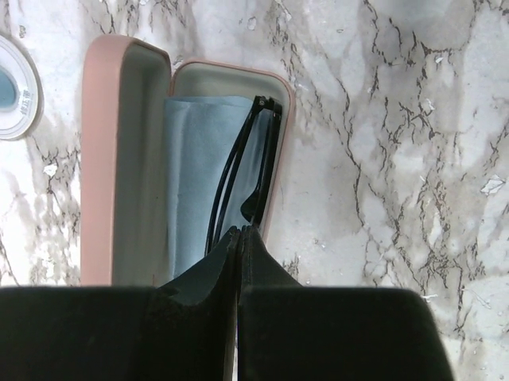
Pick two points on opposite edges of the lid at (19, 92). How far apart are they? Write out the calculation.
True size ≈ 5.6 cm
Endpoints: (19, 51), (19, 136)
Apparent size = 136 - 51 = 85 px
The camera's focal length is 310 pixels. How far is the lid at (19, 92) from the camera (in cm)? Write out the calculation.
Distance from the camera = focal length * true size / apparent size = 310 * 5.6 / 85 = 20.4 cm
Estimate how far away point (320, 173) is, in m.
0.184
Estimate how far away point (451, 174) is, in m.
0.169
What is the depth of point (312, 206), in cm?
19.1
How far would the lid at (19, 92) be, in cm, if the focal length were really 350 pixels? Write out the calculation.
Distance from the camera = focal length * true size / apparent size = 350 * 5.6 / 85 = 23.1 cm
